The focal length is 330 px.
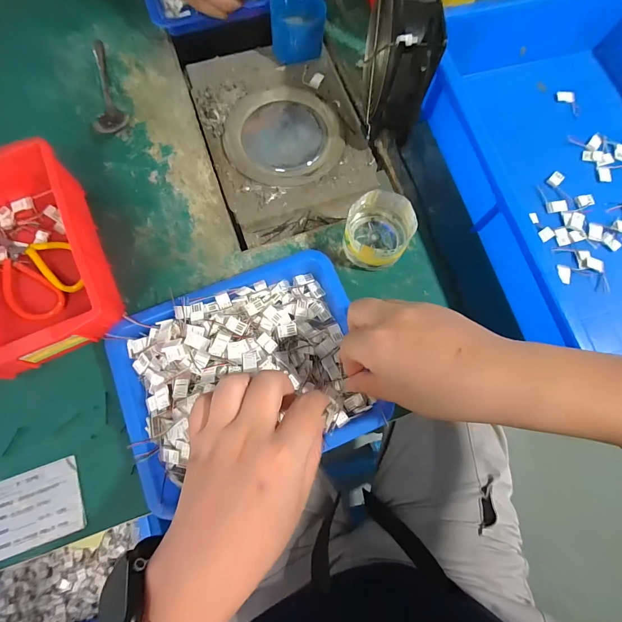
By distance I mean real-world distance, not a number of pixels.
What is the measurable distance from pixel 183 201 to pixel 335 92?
0.228 meters

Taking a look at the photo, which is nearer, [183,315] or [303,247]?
[183,315]

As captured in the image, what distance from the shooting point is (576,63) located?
1.326ft

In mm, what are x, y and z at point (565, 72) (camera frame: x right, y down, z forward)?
(304, -285, 398)

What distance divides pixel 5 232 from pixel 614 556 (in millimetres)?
1073

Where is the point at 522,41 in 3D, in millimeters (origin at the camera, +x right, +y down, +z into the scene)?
(239, -304, 375)

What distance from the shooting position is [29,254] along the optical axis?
0.320 m

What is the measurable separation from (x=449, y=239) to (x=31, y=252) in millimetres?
419

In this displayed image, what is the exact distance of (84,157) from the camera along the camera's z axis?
0.359 m

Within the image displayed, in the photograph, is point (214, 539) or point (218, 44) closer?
point (214, 539)

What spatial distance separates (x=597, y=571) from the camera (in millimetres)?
650

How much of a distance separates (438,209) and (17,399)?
0.450 metres

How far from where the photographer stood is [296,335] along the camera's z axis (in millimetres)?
309

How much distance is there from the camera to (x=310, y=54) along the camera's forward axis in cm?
40.0

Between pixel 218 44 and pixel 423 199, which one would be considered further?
pixel 218 44

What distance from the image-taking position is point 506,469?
0.479 m

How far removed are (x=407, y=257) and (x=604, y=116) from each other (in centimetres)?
29.4

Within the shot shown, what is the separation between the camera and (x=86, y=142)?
365mm

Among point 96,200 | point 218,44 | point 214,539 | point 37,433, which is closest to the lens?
point 214,539

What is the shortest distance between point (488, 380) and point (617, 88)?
453mm

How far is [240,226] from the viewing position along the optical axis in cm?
36.2

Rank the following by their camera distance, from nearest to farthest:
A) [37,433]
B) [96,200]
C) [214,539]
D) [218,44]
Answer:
[214,539] → [37,433] → [96,200] → [218,44]

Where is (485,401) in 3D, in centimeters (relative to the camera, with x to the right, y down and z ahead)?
(10.3, 5.3, 19.6)
